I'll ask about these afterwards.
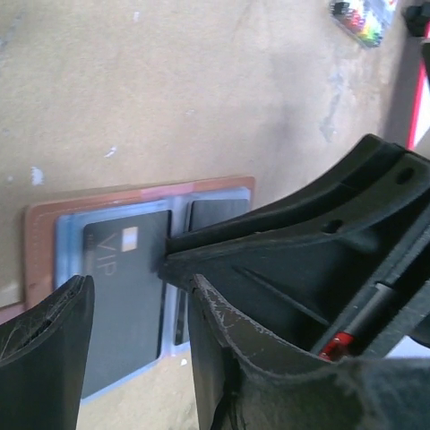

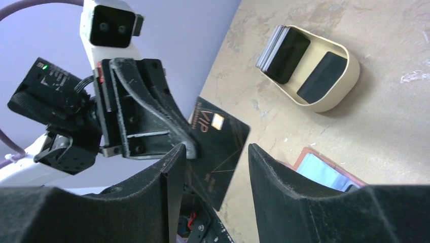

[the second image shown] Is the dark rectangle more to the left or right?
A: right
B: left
A
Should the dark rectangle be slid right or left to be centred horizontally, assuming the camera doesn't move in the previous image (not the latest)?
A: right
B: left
A
